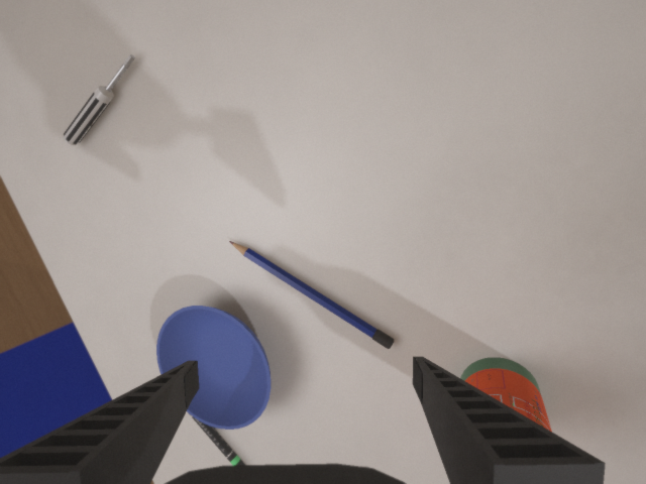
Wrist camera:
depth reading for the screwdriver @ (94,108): 321 millimetres
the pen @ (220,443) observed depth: 361 millimetres
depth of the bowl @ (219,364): 344 millimetres
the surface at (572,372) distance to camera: 247 millimetres
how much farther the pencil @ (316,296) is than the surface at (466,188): 45 millimetres
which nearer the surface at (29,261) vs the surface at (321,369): the surface at (321,369)
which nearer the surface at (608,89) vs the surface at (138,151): the surface at (608,89)
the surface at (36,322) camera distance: 1908 millimetres
